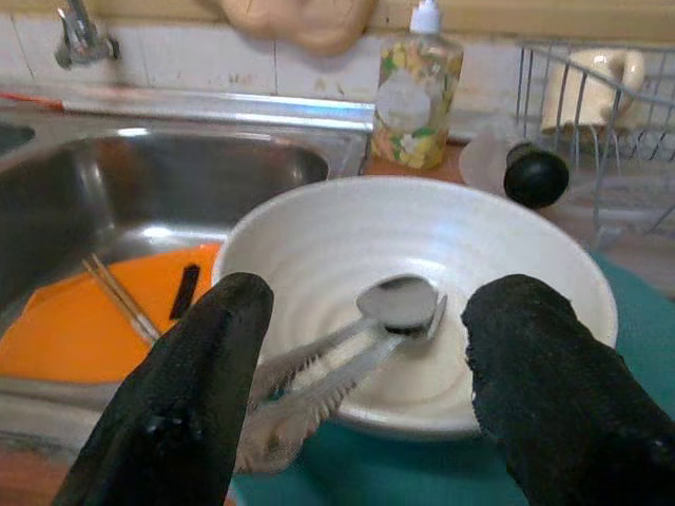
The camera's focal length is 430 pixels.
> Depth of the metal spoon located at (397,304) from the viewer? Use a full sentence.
The metal spoon located at (397,304) lies at roughly 22.4 cm from the camera.
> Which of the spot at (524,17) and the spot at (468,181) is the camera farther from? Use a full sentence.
Of the spot at (524,17) and the spot at (468,181), the one sitting further away is the spot at (524,17).
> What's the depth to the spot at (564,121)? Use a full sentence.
The spot at (564,121) lies at roughly 41.4 cm from the camera.
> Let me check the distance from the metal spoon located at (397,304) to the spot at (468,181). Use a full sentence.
From the metal spoon located at (397,304) to the spot at (468,181) it is 21.9 cm.
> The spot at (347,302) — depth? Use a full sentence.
The distance from the camera to the spot at (347,302) is 24.1 cm.
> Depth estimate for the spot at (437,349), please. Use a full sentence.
The distance from the camera to the spot at (437,349) is 21.9 cm.
